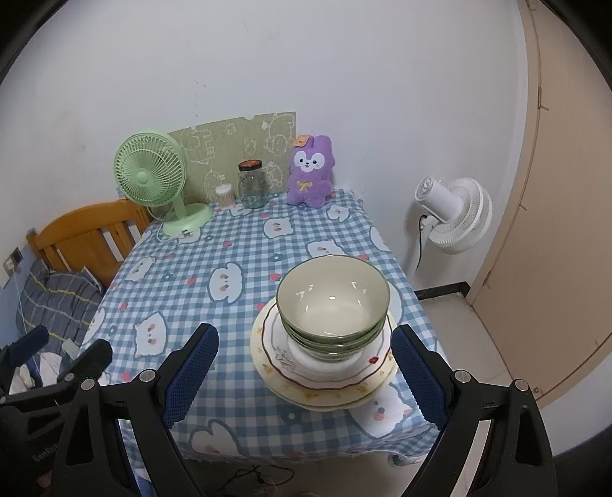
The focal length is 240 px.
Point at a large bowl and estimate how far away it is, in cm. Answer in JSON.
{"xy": [332, 299], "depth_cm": 29.6}
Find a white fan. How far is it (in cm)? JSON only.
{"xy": [459, 207], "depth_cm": 64.5}
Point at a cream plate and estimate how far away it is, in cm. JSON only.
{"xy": [290, 388], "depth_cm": 25.4}
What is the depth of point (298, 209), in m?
0.67
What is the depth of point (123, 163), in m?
0.41
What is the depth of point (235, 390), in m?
0.29
